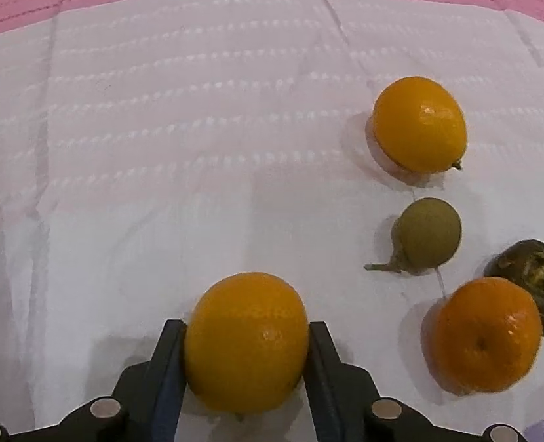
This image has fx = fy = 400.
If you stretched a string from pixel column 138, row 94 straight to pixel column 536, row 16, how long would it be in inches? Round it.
12
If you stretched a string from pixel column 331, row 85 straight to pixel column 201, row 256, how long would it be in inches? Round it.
4
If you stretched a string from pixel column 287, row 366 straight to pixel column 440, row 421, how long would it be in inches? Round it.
3
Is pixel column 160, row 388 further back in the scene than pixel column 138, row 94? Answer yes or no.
No.
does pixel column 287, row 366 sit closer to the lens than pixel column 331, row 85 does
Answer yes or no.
Yes.
